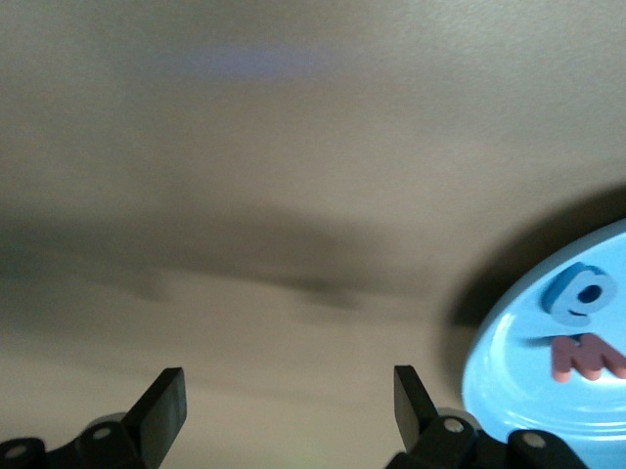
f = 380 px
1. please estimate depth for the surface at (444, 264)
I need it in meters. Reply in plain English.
The z-distance from the camera to the surface at (444, 264) is 0.187 m.
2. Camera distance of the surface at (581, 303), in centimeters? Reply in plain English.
Along the camera's viewing axis, the surface at (581, 303) is 18.2 cm out.
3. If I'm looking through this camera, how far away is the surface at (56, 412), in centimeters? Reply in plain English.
From where the picture was taken, the surface at (56, 412) is about 27.6 cm away.
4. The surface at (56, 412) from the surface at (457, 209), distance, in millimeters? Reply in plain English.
The segment joining the surface at (56, 412) and the surface at (457, 209) has a length of 310 mm.
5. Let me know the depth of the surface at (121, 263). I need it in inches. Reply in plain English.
From where the picture was taken, the surface at (121, 263) is about 7.8 in away.
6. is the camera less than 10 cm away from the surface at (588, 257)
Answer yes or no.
No.
